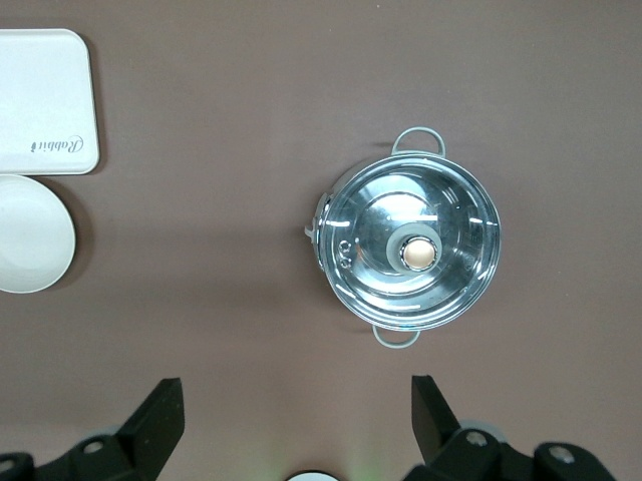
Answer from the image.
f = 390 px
Distance from the spot at x=433, y=111 to the spot at x=601, y=440? In cm, please. Roughly is fine. Return JSON.
=> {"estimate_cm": 67}
How far is the spot at x=524, y=46 from where the picture was taken? In cm, please. Roughly is fine. Return JSON.
=> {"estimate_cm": 60}
What's the straight distance from the spot at x=269, y=370 over to the spot at x=243, y=273? In cm, please. Roughly is fine. Return JSON.
=> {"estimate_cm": 18}
What distance separates the spot at x=433, y=111 from the camera? In cm, please. Roughly is fine. Return JSON.
=> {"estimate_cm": 62}
Depth to the spot at x=243, y=273, please. In cm, please. Roughly is fine. Return JSON.
=> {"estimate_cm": 66}
